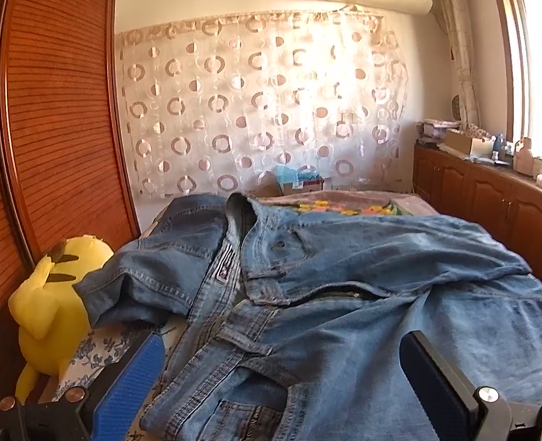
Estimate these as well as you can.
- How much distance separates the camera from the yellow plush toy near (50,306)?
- 1.4 ft.
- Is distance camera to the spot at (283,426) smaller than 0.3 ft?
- No.
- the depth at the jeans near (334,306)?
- 0.9 ft.
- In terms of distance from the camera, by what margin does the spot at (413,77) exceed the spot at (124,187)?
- 2.2 ft.
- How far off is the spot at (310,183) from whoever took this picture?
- 6.6 ft.
